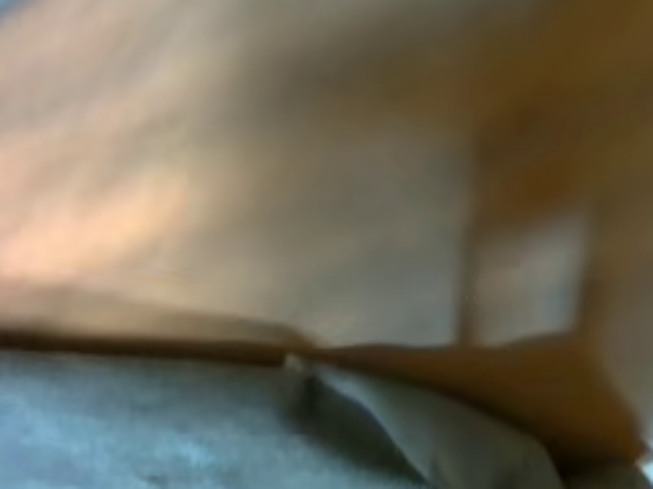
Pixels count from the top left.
**whats closer to the camera pixel 524,120 or pixel 154,295**
pixel 524,120

**What depth does the camera see pixel 238,175 at? [metres]**
0.082 m

**What's the depth to pixel 607,19? [metres]**
0.061 m

